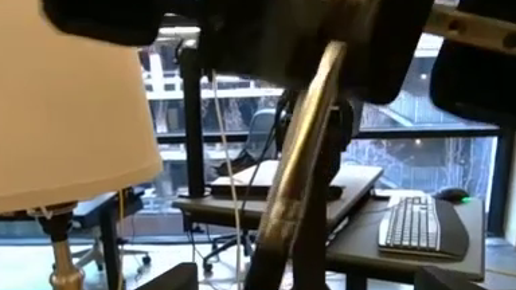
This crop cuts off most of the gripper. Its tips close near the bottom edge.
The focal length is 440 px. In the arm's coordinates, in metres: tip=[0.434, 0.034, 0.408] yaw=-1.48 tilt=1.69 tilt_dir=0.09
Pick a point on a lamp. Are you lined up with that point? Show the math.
Lamp: at (26, 136)
Going straight down, the gripper lands at: (304, 283)
Offset right in the picture ≈ -0.214 m
Offset up in the picture ≈ 0.272 m
Picture right, in the arm's axes = (cos(yaw), sin(yaw)) = (cos(-1.48), sin(-1.48)) = (0.091, -0.996)
Picture up, in the arm's axes = (-sin(yaw), cos(yaw)) = (0.996, 0.091)
Move = offset right · picture right + offset up · picture up = -0.214 · (0.091, -0.996) + 0.272 · (0.996, 0.091) = (0.251, 0.238) m
Target = tip + move = (0.434, 0.034) + (0.251, 0.238) = (0.685, 0.272) m
Distance to move = √(0.251² + 0.238²) = 0.346 m
Lined up (within 0.02 m)? 0.346 ≥ 0.02, so no
